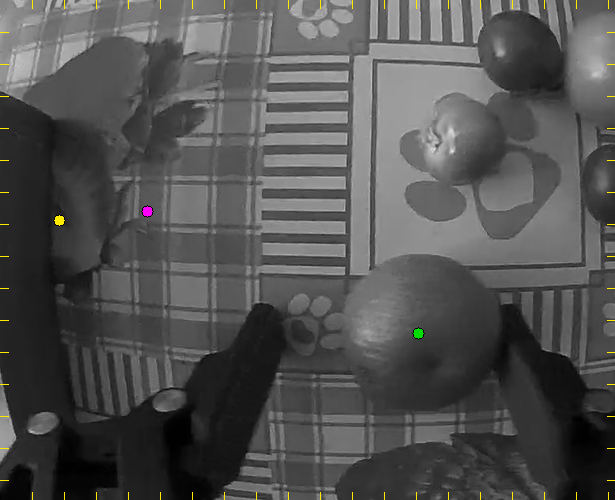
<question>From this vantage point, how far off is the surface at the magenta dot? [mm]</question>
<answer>around 139 mm</answer>
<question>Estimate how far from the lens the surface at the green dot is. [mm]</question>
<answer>around 95 mm</answer>
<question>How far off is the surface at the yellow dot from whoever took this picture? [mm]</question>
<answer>around 144 mm</answer>
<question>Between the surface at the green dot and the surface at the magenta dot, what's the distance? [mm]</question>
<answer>around 92 mm</answer>
